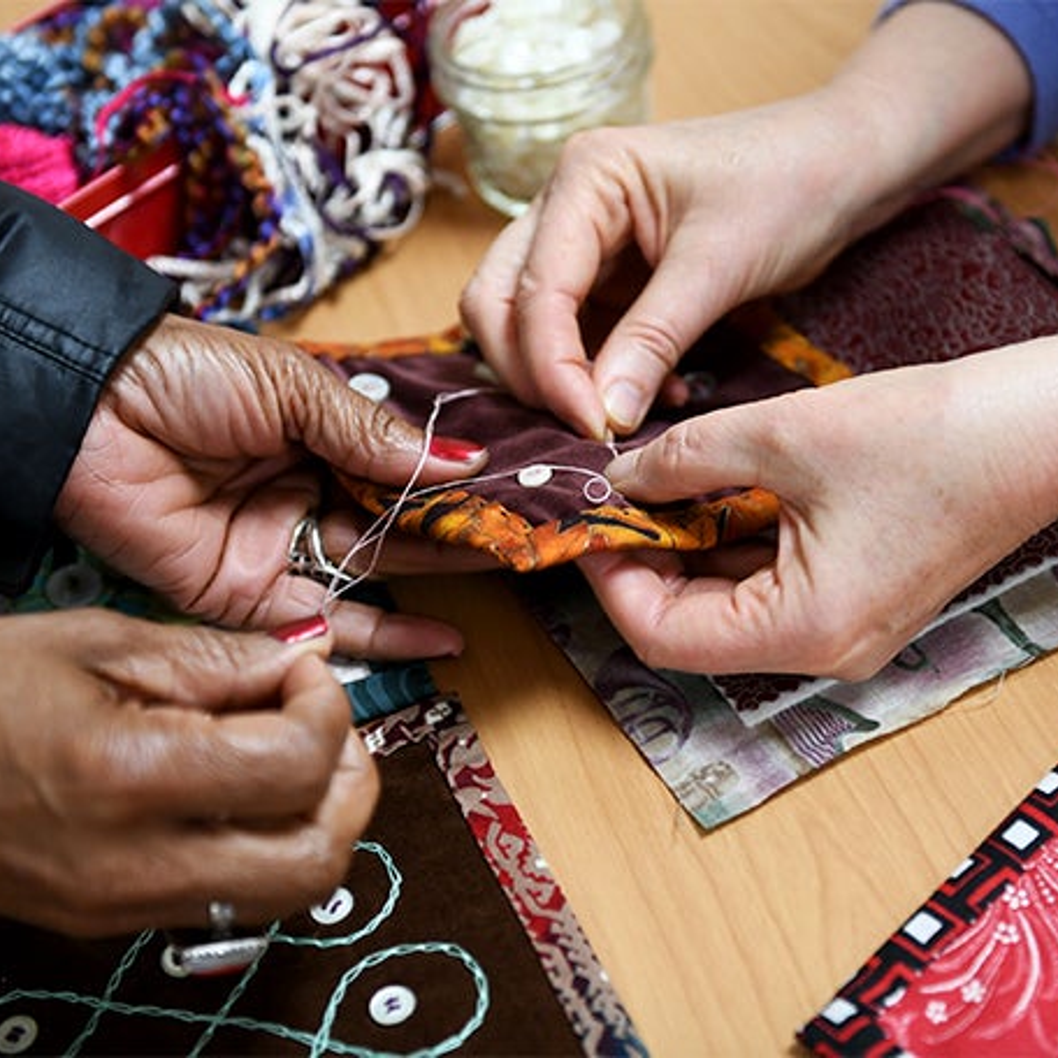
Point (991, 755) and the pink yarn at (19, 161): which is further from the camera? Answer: the pink yarn at (19, 161)
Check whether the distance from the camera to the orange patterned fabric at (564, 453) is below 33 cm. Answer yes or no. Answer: no
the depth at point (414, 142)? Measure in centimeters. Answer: 74.4 cm
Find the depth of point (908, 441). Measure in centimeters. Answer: 55.8 cm
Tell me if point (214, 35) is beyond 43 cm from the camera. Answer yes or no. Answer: yes
